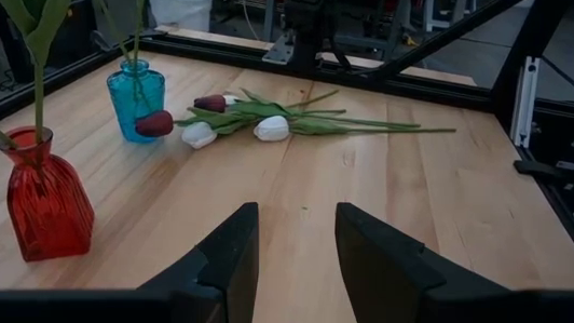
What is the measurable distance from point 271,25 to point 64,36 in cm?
160.9

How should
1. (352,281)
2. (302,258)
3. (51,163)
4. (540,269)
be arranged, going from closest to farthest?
1. (352,281)
2. (51,163)
3. (302,258)
4. (540,269)

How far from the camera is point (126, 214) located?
355mm

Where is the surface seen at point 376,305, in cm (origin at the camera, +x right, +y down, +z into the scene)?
(2.0, 3.2, 7.8)

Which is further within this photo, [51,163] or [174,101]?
[174,101]

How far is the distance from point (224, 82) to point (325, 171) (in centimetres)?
29.7

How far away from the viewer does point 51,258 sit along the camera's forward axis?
30.0cm

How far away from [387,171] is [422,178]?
4.5cm

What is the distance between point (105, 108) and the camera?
0.523 metres

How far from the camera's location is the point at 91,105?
0.524 meters

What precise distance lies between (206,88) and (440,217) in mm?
430

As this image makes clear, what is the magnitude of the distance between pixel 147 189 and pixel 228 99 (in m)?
0.175

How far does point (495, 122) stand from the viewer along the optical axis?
0.627m

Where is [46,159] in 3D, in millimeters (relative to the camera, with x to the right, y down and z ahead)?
(-196, -2, 273)

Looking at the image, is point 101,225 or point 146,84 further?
point 146,84

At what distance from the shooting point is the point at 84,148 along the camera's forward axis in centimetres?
43.6

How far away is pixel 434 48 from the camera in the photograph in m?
0.621

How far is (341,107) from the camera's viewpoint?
0.609 metres

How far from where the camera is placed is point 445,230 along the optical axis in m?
0.392

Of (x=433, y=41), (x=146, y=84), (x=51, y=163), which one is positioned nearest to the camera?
(x=51, y=163)

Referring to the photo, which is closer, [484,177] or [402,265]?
[402,265]

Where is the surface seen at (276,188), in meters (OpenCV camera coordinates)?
(-0.013, 0.032, 0.417)

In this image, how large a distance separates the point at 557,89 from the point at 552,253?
3.485 meters
